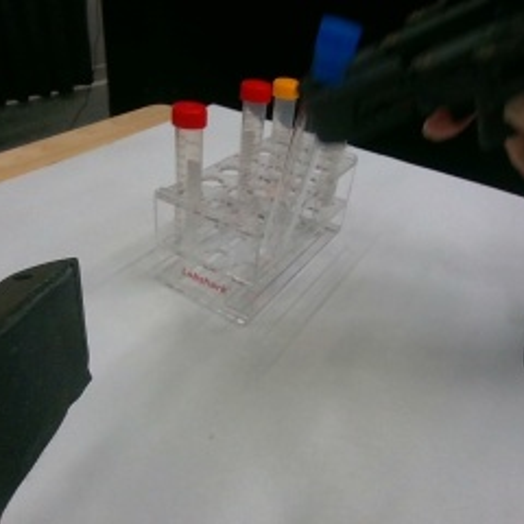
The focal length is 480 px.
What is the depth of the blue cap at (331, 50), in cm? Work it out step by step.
Actual size: about 1.4 cm
Endpoints: (316, 46), (351, 56)
Apparent size = sqrt((351 - 316)^2 + (56 - 46)^2) = 36 px
Distance = focal length * actual size / apparent size = 480 * 1.4 / 36 = 18.7 cm
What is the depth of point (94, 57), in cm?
259.4
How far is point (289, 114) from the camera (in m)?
0.37
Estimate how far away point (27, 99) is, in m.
2.29
